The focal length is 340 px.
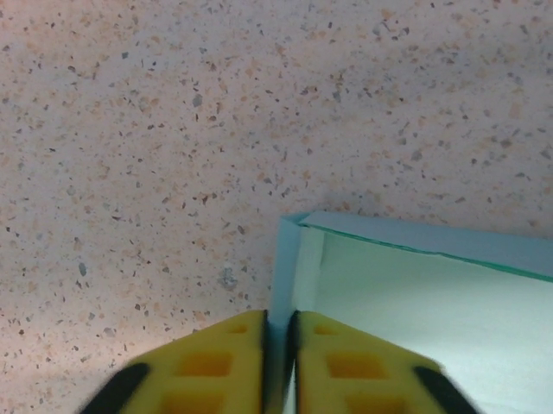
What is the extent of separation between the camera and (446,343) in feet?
0.372

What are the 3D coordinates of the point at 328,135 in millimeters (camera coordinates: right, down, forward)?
(19, -26, 124)

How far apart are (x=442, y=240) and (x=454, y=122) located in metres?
0.041

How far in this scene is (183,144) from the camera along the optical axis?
13.4cm

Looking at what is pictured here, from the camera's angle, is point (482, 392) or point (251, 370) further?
point (482, 392)

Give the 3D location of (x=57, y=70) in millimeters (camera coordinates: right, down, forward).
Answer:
(-96, -60, 146)

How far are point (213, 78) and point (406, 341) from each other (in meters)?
0.121

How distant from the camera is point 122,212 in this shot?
0.138 metres

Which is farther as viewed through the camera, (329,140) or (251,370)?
(329,140)

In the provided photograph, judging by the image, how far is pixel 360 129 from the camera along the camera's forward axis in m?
0.122

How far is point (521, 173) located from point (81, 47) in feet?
0.587

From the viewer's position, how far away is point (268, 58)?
5.07 inches

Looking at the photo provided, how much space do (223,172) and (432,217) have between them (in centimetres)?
7.8

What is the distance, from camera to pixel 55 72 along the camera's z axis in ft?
0.478

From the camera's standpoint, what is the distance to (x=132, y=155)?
0.453ft

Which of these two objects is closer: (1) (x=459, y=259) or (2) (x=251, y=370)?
(2) (x=251, y=370)

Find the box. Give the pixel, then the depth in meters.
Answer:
(416,302), 0.115 meters

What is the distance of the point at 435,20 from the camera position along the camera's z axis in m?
0.118
